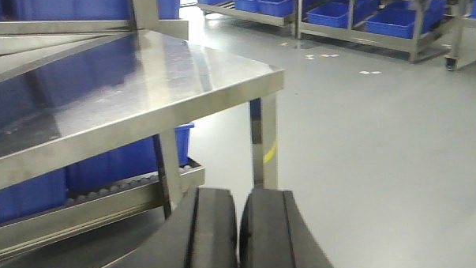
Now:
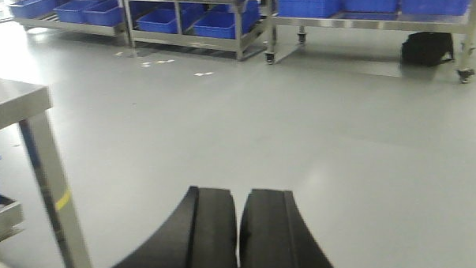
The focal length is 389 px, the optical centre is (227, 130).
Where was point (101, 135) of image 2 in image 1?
hidden
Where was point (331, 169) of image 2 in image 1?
[397, 169]
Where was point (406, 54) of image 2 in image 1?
out of view
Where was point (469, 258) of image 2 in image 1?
out of view
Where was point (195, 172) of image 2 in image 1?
hidden
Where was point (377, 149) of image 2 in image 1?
[450, 155]
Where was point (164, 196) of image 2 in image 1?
[229, 179]
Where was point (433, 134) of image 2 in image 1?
out of view
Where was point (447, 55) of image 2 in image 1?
out of view
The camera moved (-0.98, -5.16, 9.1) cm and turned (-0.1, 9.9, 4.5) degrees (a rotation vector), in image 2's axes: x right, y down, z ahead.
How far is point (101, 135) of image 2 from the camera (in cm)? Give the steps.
Match in image 1: hidden, so can't triangulate
Depth by eye ≈ 220.7 cm
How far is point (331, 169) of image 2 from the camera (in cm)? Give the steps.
Match in image 1: (397, 169)
Lens distortion: small
Without the rotation = (397, 169) rotated by (0.1, -9.9, -4.5) degrees = (324, 156)
Disparity in y = 156 - 169 = -13 px
Pixels from centre = 156 - 130 = 26 px
Depth = (focal length * move down - pixels from centre * move ahead) / disparity = (389 * (-5.16) - 26 * 9.1) / (-13) = (-2007.24 - 236.6) / (-13) = -2243.84 / (-13) = 172.6 cm
